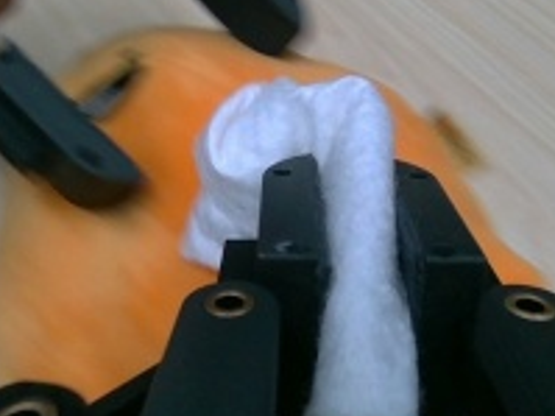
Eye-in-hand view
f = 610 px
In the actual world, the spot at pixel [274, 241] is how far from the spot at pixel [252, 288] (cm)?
0.8
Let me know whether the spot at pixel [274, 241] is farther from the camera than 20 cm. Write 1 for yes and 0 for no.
0
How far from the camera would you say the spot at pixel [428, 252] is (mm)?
76
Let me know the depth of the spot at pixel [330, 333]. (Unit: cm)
7.8
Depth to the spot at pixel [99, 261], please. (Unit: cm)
10.6
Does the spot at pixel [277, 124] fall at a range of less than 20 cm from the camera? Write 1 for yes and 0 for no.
1
